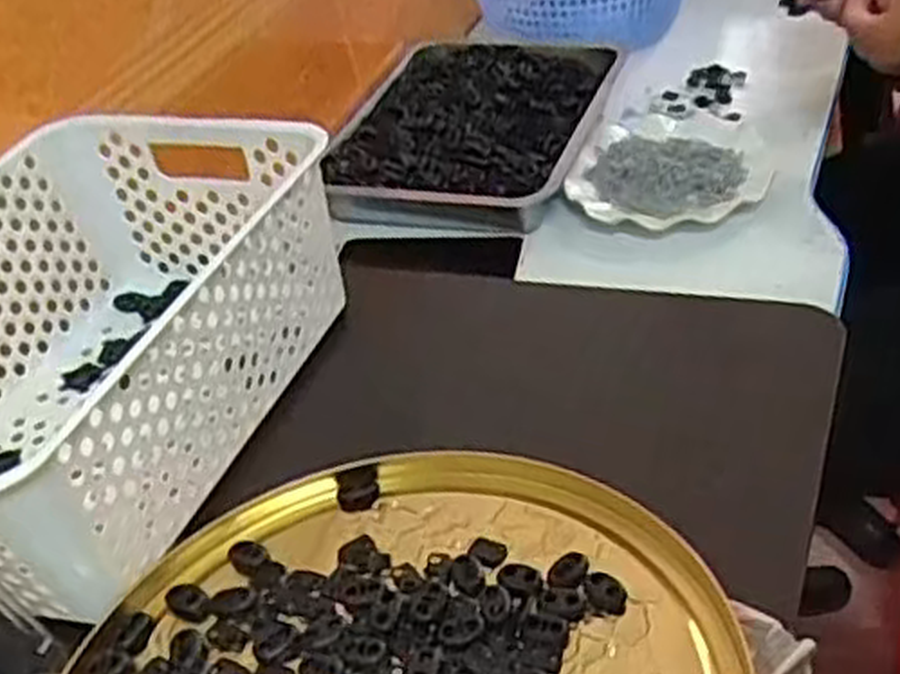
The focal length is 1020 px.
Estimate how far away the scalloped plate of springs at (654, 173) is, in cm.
89.2
